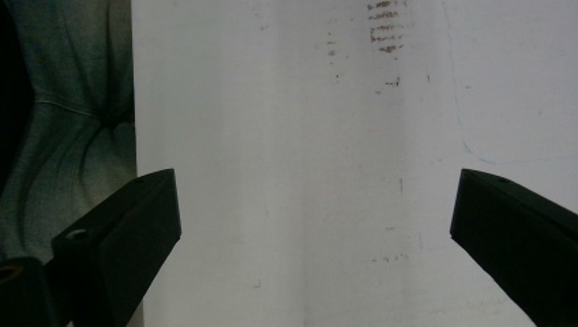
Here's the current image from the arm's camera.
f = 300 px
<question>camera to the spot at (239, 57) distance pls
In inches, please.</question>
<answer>11in.</answer>
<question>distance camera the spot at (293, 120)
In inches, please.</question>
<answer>11in.</answer>
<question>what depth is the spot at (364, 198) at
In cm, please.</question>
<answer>27cm.</answer>
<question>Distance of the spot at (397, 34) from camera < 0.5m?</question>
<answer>Yes.</answer>
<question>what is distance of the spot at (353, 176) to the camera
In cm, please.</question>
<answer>27cm.</answer>
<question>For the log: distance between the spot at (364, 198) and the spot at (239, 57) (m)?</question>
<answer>0.17m.</answer>
